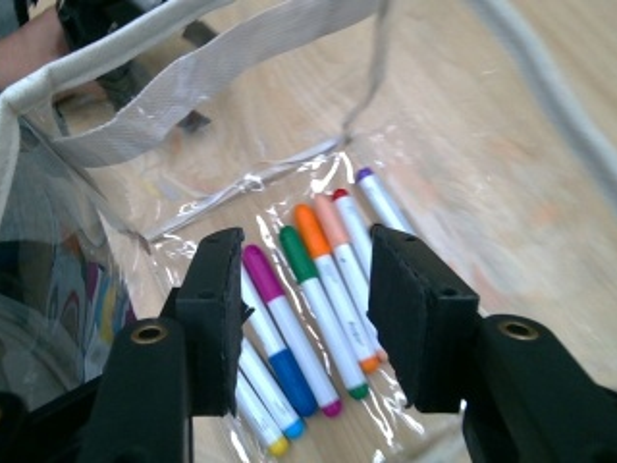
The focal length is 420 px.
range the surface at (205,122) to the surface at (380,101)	16cm
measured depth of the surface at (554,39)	42cm
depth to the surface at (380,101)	39cm
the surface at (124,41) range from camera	14cm
